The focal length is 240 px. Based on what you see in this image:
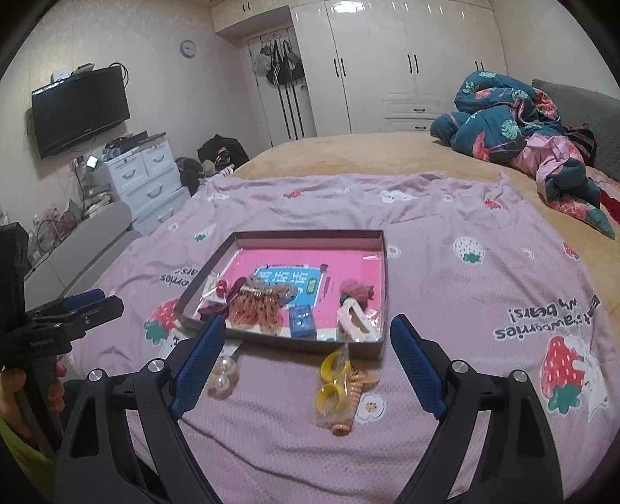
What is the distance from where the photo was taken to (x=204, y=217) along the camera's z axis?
657mm

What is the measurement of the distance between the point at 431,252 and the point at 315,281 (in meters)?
0.20

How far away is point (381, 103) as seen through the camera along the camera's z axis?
2.10 meters

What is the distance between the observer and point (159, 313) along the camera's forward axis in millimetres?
360

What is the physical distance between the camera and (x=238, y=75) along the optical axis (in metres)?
2.48

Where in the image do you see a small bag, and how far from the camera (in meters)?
(223, 374), 0.238 meters

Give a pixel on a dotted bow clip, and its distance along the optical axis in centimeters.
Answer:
(260, 306), 31.9 centimeters

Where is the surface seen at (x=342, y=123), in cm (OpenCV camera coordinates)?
(39.2, -147.4, 236.9)

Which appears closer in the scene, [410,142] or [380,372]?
[380,372]

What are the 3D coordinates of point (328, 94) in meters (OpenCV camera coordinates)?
(0.226, -1.771, 2.188)

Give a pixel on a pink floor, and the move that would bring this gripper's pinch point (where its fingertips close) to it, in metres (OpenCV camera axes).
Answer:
[337,252], offset (0.053, -0.040, 0.303)

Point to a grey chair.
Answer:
(89, 240)

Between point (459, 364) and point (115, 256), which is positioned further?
point (115, 256)

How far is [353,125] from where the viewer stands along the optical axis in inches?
92.64

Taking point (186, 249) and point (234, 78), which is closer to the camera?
point (186, 249)

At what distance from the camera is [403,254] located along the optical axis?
38.6 centimetres

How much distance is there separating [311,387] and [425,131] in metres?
2.75

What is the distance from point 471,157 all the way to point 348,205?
82.3 cm

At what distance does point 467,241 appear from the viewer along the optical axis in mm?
366

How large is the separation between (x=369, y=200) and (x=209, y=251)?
1.293 ft

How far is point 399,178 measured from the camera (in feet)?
2.08
